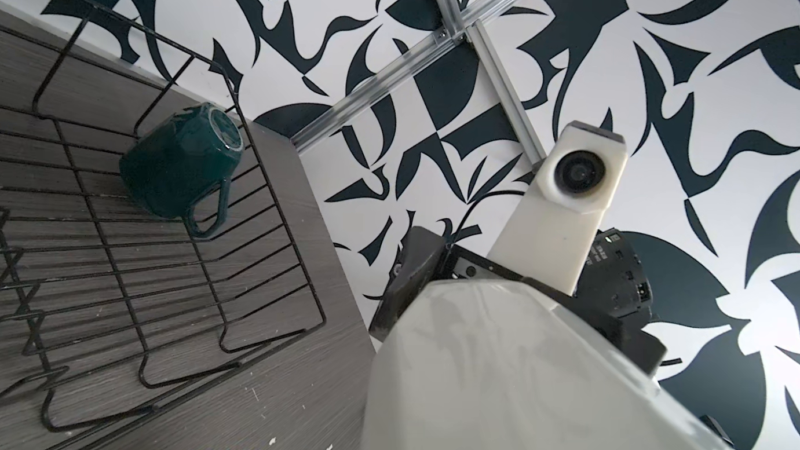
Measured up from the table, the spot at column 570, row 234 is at 376 millimeters.
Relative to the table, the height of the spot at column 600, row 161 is 399 millimeters.
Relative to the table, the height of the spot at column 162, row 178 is 68 millimeters.
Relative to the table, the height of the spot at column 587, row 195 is 389 millimeters.
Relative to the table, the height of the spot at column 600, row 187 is 395 millimeters.
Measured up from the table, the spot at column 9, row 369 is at 0 millimeters.
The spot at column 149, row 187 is 49 millimeters above the table.
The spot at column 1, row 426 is 0 millimeters above the table.
